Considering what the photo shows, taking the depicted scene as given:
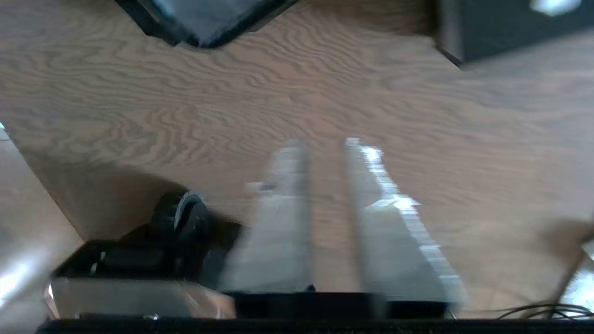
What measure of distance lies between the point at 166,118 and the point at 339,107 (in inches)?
12.85

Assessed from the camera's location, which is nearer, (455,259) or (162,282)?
(162,282)

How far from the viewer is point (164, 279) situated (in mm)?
431

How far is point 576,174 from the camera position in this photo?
1.773ft

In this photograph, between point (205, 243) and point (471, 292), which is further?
point (471, 292)

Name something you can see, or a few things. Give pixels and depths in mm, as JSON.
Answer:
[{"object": "bag", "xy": [209, 18], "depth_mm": 330}]

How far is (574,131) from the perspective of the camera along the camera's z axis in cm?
49.5

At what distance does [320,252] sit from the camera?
72.7 centimetres

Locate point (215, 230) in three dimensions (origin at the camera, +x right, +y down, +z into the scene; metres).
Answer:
(-0.199, 0.146, 0.720)

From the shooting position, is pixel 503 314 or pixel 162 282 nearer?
pixel 162 282

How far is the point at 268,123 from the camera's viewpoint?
55.1 centimetres

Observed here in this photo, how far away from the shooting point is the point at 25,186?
2.289ft

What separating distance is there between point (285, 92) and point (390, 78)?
17.4 cm

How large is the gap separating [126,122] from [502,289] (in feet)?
3.12

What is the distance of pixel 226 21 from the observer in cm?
32.9

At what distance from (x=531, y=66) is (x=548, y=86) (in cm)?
4.9

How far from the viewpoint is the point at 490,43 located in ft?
1.03

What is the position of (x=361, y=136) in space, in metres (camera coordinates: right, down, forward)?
(0.116, -0.060, 0.543)
